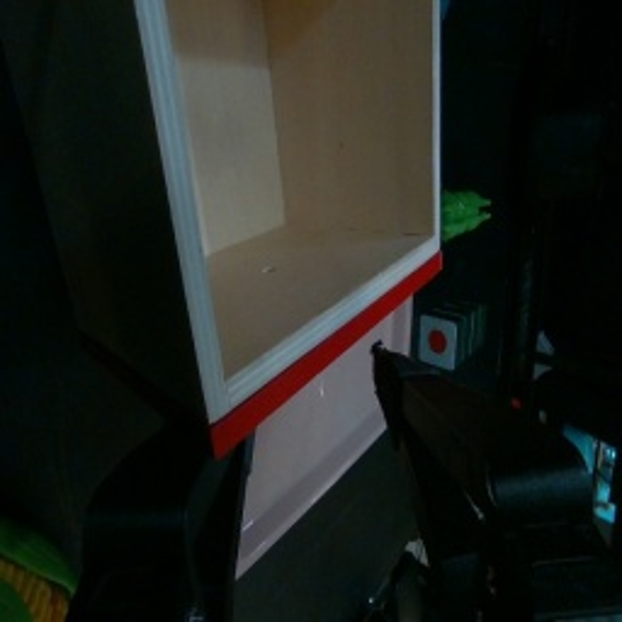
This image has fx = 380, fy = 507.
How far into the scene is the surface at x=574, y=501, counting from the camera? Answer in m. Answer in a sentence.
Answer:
Along the camera's viewing axis, the surface at x=574, y=501 is 0.071 meters out.
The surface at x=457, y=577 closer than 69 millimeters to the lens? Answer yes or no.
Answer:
no
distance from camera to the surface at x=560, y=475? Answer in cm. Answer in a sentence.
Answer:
The camera sees the surface at x=560, y=475 at a depth of 7.2 centimeters.
